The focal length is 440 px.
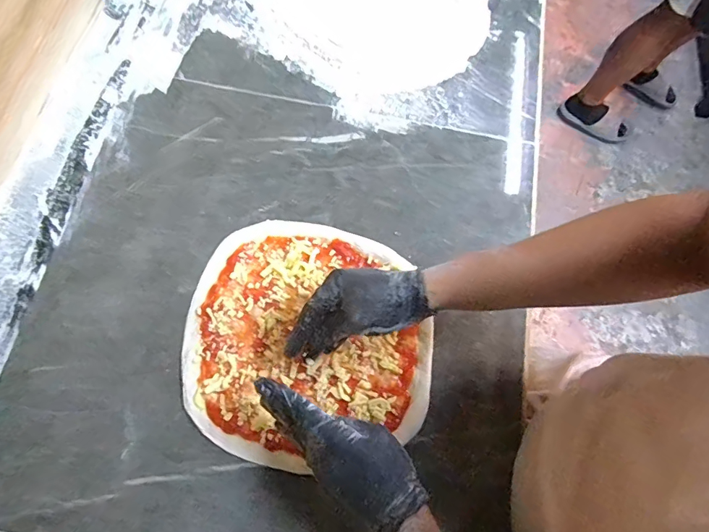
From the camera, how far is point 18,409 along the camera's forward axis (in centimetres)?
47.0

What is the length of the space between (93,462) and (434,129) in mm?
599

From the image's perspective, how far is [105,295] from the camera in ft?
1.723

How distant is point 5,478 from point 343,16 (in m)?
0.751

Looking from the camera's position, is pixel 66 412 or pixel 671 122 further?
pixel 671 122

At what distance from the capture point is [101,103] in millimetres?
617

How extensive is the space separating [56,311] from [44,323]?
0.72 inches

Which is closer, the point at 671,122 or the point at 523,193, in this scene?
the point at 523,193

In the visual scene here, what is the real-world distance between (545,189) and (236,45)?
128.3cm

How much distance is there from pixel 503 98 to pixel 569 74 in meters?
1.547

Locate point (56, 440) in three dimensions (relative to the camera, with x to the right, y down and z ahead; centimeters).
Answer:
(-32.7, 19.1, 46.2)

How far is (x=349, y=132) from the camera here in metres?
0.628

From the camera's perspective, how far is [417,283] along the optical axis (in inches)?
16.29

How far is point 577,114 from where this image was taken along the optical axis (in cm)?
178.6

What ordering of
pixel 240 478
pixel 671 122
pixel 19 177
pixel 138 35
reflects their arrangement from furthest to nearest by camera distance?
pixel 671 122 > pixel 138 35 > pixel 19 177 > pixel 240 478

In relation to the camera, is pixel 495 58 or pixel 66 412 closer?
pixel 66 412

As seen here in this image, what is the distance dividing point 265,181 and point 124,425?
0.347 m

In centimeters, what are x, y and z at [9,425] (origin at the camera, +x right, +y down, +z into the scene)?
(-38.1, 17.6, 46.5)

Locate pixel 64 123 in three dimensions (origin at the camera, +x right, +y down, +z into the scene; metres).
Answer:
(-0.405, -0.198, 0.600)

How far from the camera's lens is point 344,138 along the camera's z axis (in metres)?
0.625

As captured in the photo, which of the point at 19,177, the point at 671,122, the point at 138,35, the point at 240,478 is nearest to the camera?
the point at 240,478

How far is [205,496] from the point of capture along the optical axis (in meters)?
0.458

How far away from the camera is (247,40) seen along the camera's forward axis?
67.5cm
